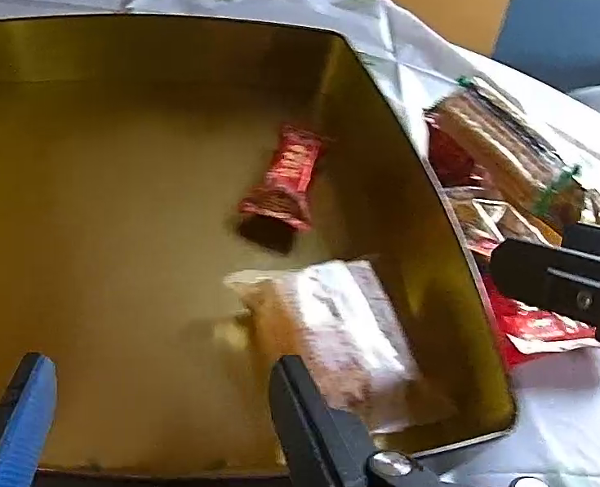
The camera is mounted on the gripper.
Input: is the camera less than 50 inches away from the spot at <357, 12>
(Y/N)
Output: Y
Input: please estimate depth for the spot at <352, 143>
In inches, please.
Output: 12.4 inches.
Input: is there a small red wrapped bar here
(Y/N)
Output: Y
